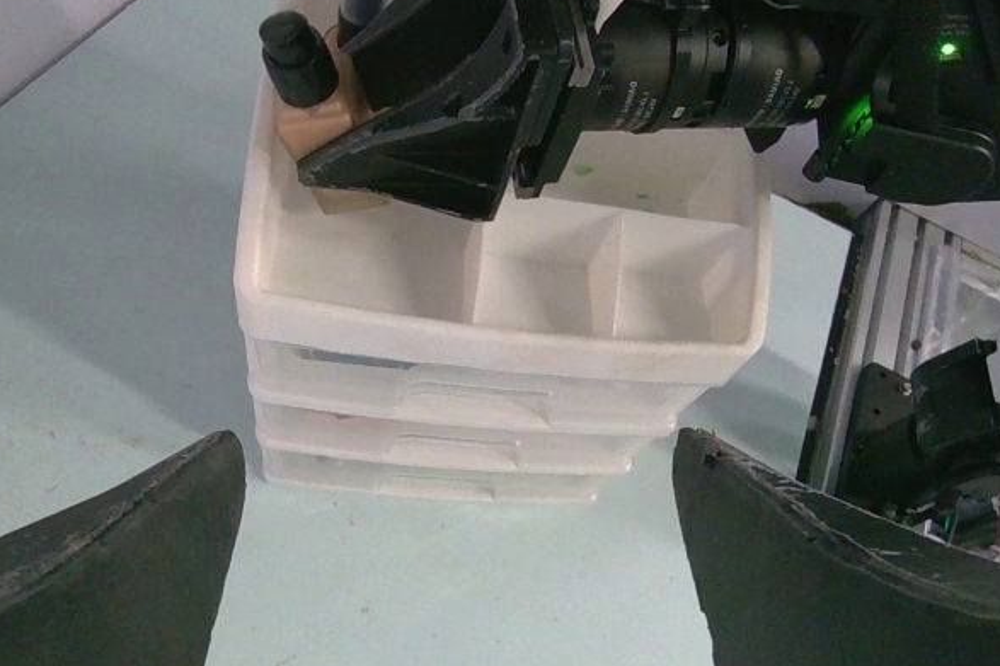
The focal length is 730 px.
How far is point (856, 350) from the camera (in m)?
0.640
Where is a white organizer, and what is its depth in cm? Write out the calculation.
Pixel: (518, 338)
Endpoints: (235, 277), (762, 333)
Apparent span = √((762 - 235)² + (333 - 277)²) = 530 px
True span ≈ 23.0 cm
Distance = focal length × true span / apparent span = 730 × 23.0 / 530 = 31.7 cm
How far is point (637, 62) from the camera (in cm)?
24.6
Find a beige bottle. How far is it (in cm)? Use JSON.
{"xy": [324, 108], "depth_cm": 29.9}
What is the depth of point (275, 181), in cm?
31.0
